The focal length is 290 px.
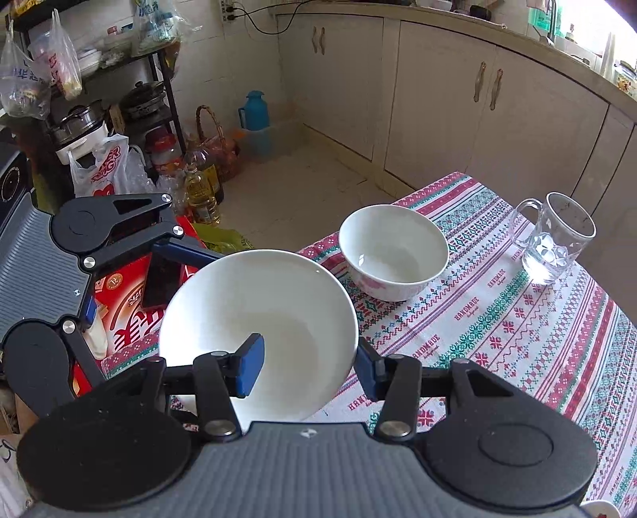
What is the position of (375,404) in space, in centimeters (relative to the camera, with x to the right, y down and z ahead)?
(5.6, 11.0, 23.0)

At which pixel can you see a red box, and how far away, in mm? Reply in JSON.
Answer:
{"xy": [131, 314], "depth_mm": 442}

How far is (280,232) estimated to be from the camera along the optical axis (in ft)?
3.844

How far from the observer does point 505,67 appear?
0.551 metres

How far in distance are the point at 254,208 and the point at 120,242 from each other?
3.801ft

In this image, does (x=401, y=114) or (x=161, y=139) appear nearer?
(x=401, y=114)

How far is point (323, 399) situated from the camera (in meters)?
0.135

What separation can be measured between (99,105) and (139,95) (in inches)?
8.06

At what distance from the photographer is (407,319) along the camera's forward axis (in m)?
0.280

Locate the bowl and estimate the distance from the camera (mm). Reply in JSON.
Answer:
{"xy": [259, 311], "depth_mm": 167}

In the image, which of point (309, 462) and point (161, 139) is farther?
point (161, 139)

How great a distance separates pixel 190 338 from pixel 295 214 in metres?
1.124

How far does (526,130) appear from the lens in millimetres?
617

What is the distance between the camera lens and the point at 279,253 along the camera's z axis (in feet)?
0.534

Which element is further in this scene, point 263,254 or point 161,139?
point 161,139

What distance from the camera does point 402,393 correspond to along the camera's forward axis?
7.4 cm

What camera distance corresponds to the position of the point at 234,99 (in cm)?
140.5

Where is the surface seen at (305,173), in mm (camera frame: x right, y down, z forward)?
(-12, -500, 1427)

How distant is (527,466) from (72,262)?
198 millimetres
